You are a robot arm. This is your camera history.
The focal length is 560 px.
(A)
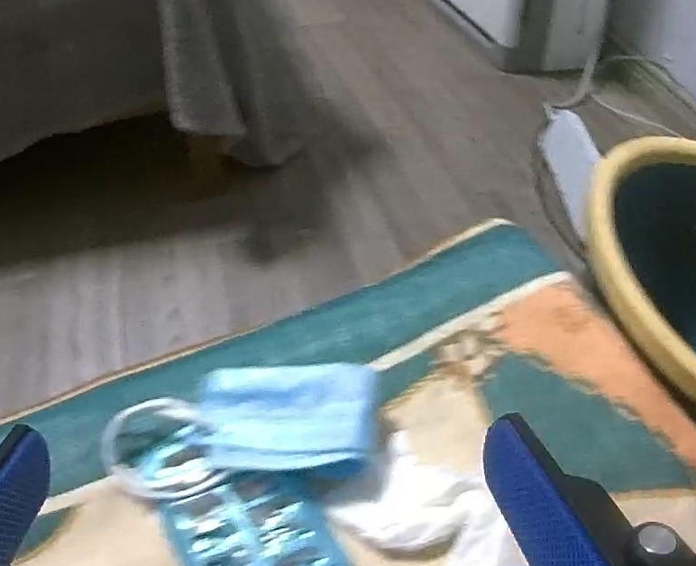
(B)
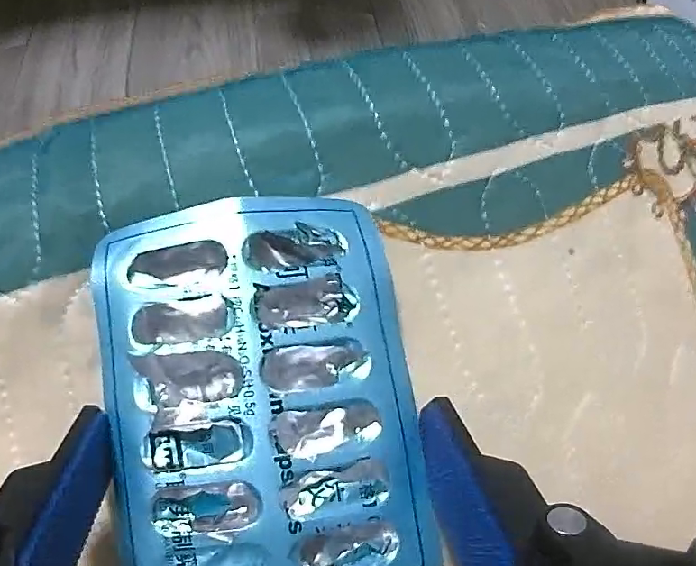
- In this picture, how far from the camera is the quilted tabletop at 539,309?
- 13.9 centimetres
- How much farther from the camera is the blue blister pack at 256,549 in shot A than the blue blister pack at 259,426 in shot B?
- 11.2 centimetres
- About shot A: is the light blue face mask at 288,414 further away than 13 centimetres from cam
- yes
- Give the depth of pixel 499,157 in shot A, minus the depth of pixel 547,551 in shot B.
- 72.9 centimetres
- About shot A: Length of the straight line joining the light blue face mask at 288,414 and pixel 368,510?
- 5.9 centimetres
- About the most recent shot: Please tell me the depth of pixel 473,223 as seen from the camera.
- 14.3 centimetres
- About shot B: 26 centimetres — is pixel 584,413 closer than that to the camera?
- yes
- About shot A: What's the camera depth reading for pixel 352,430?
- 22.8 centimetres
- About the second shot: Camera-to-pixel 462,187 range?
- 14.5 centimetres
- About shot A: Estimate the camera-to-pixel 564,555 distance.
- 8.0 centimetres
